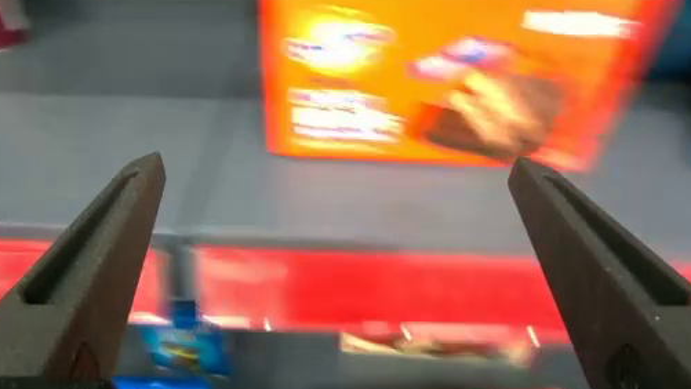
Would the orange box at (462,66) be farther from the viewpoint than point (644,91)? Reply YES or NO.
NO
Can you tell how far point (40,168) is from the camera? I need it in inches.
10.1
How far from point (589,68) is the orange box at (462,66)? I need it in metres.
0.065
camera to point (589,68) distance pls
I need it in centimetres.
24.4
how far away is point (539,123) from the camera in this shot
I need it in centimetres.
26.4
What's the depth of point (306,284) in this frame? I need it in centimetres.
23.2
